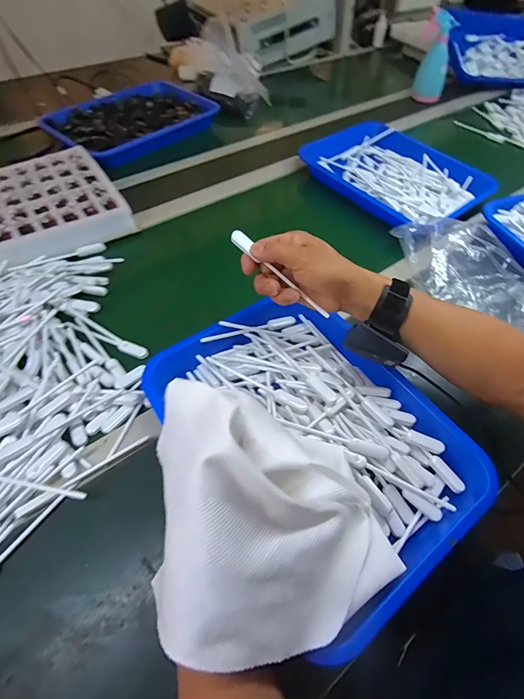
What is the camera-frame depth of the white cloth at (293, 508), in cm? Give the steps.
Edges: (230, 390), (230, 674)
Physical size across the line of sight ~ 23.6 cm
Apparent size = 674 - 390 = 284 px
Focal length ~ 350 px
Depth = focal length * physical size / apparent size = 350 * 23.6 / 284 = 29.1 cm
